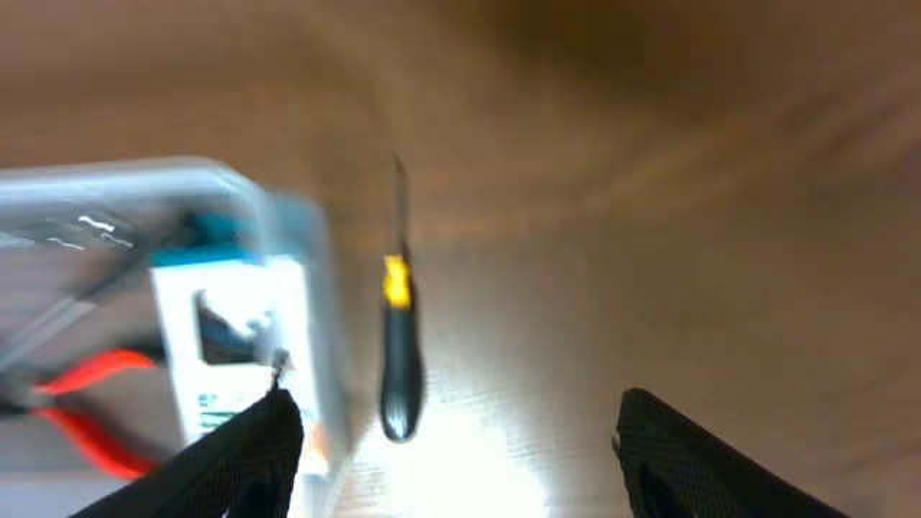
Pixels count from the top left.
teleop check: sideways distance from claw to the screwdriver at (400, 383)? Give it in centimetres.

left 3.1 cm

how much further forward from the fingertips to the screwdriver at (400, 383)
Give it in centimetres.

~12.9 cm

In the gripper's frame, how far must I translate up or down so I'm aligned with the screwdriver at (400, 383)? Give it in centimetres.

down 9.6 cm

